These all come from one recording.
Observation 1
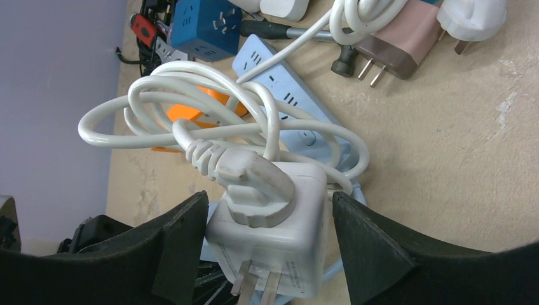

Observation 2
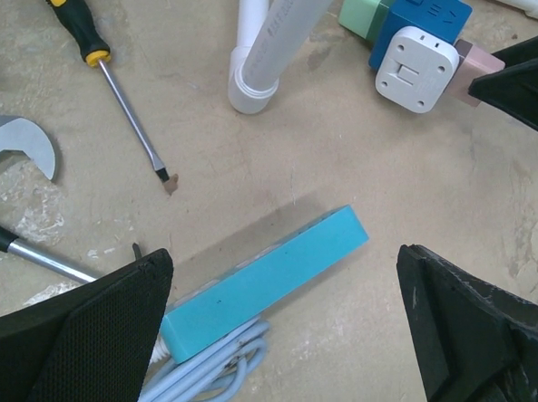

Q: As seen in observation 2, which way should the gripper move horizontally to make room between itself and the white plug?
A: left
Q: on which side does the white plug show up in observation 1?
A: right
